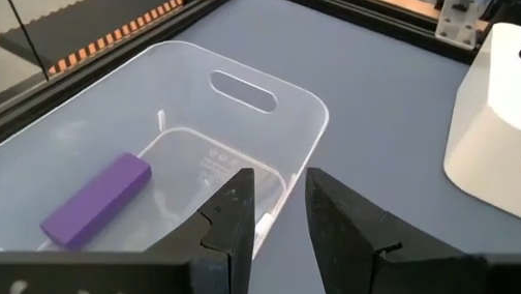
Which image half, left or right, should the arm drop a lid in so it is on the other side from the purple bar?

right

For the purple bar to come early in a sideways sweep across the picture, which side should the sweep start on, left or right?

left

